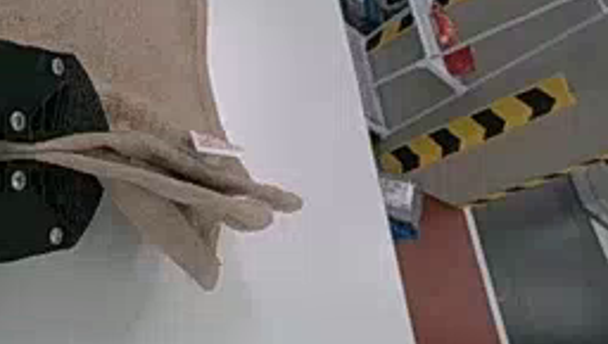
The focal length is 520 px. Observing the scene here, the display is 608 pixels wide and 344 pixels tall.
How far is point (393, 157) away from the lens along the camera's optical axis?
7.482 ft

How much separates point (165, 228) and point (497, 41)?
6.889ft

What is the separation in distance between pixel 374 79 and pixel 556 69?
2.632 feet

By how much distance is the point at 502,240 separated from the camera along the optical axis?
331.5 centimetres

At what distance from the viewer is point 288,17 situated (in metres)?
0.424

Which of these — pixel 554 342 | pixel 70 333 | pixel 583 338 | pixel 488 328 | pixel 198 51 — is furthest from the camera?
pixel 583 338

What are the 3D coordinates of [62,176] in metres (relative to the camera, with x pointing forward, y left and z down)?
(0.178, 0.085, 0.002)

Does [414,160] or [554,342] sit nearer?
[414,160]

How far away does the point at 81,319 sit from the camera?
0.203m

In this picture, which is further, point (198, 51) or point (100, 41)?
point (198, 51)

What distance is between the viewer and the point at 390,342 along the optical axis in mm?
361

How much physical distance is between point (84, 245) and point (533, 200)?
4539mm

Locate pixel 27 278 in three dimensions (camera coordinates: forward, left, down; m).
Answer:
(0.192, 0.105, 0.041)

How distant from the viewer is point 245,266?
0.282 metres

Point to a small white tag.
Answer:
[214,145]

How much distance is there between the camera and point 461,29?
2.200 meters

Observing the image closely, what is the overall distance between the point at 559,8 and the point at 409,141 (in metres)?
0.756

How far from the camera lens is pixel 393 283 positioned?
0.391 meters
